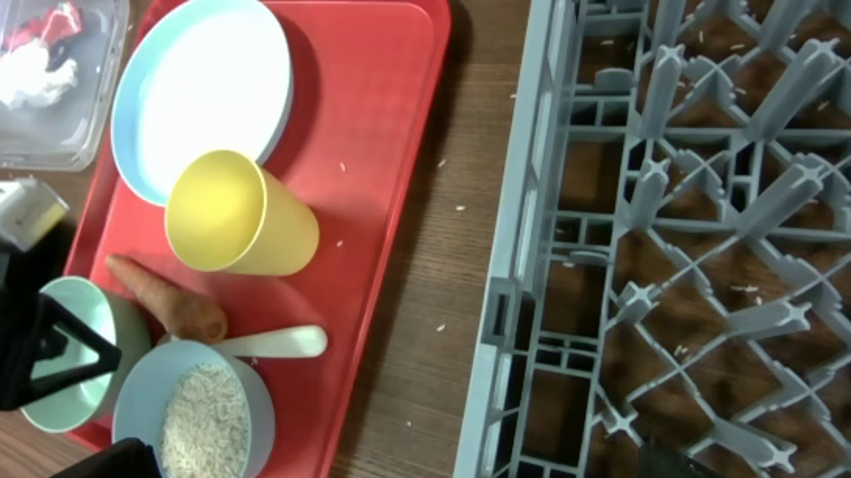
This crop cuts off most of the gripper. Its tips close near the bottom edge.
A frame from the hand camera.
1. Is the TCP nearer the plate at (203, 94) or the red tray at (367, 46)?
The red tray.
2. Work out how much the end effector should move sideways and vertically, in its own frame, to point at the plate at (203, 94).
Left 162 mm and up 37 mm.
